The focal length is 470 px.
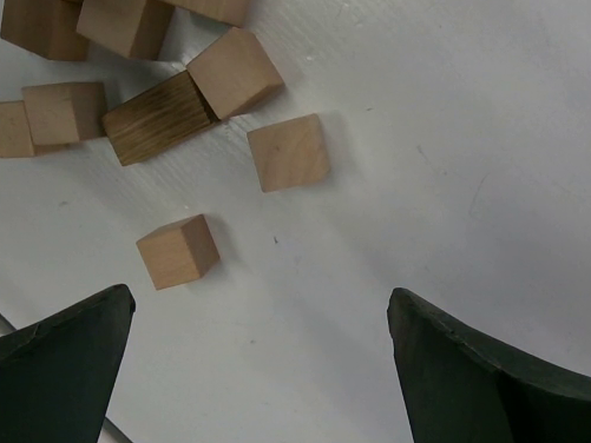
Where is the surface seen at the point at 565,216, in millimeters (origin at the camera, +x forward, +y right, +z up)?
(226, 129, 2)

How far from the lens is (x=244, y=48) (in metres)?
0.208

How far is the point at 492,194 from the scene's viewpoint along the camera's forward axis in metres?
0.231

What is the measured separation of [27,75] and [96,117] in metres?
0.057

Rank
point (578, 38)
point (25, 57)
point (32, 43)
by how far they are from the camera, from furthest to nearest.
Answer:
point (25, 57) → point (32, 43) → point (578, 38)

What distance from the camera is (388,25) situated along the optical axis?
0.220 meters

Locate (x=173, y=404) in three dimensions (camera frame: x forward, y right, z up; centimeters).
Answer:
(31.1, -8.4, -12.6)

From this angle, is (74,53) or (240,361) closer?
(74,53)

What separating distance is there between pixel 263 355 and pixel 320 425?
0.194 ft

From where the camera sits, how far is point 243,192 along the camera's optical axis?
257 millimetres

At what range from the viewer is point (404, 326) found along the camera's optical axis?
130 millimetres

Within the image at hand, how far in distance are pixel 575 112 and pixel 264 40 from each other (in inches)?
5.82

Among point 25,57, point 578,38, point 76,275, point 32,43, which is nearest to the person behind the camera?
point 578,38

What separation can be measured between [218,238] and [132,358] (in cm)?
11.3

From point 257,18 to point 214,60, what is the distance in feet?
0.124

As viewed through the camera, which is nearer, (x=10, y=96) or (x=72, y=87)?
(x=72, y=87)

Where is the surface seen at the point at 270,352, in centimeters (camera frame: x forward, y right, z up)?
(28.3, -1.5, -8.1)

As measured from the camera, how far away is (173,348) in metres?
0.297

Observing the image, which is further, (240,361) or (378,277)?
(240,361)

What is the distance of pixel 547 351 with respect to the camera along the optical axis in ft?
0.808

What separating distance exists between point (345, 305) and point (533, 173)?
0.117 meters

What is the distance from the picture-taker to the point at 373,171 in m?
0.239

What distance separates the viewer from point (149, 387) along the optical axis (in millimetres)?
311
